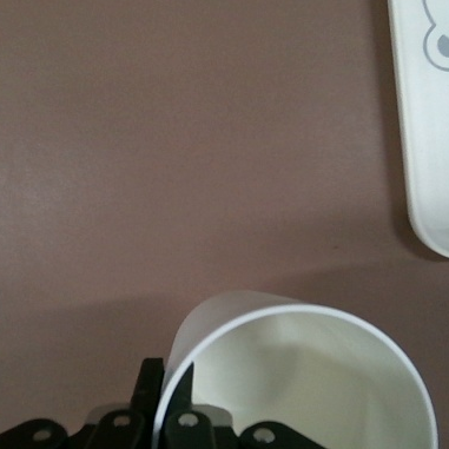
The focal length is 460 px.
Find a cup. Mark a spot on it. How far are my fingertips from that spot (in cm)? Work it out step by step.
Where the fingertips would meet: pixel (166, 402), depth ≈ 16.4 cm
Cup: pixel (306, 367), depth ≈ 19.7 cm
Ahead = object depth − fingertip depth = 19.7 − 16.4 = 3.3 cm
Right of the fingertips ≈ 5.9 cm
Down from the fingertips ≈ -0.3 cm
Straight-line distance = √(ahead² + right² + down²) = √(3.3² + 5.9² + (-0.3)²) = 6.8 cm
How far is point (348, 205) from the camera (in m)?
0.286
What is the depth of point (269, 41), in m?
0.283
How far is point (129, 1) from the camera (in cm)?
28.3
